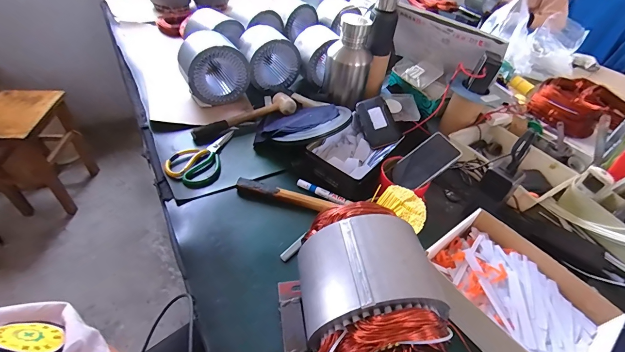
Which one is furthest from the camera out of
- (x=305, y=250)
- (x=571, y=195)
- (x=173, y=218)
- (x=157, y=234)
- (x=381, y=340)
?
(x=157, y=234)

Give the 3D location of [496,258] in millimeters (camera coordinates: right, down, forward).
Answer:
(298, 134, 511)

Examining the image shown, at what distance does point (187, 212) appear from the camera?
0.593m

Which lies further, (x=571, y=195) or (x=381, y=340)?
(x=571, y=195)

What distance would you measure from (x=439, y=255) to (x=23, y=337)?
1.716 ft

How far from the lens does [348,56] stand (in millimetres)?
826

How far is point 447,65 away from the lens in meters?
0.892

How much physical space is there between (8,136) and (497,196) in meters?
1.541

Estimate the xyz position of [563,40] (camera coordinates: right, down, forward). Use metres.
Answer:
(1.040, -0.565, 1.295)

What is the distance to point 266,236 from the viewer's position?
57.5cm

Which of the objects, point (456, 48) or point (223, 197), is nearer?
point (223, 197)

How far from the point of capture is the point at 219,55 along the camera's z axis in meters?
0.768

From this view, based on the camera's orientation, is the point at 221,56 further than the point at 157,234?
No

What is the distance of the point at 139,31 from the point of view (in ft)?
3.632

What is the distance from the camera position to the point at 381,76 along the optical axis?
36.65 inches

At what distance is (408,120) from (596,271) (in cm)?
49.6

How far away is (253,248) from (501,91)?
0.792m

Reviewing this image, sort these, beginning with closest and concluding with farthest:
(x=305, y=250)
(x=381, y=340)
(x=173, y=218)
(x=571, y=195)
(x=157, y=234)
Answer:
(x=381, y=340), (x=305, y=250), (x=173, y=218), (x=571, y=195), (x=157, y=234)

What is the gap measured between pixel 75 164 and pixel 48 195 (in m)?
0.208

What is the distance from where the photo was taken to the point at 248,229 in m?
0.582

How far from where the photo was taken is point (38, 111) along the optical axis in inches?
48.86

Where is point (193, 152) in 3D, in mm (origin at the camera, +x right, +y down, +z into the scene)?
(-259, -51, 702)

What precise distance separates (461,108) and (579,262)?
1.429ft
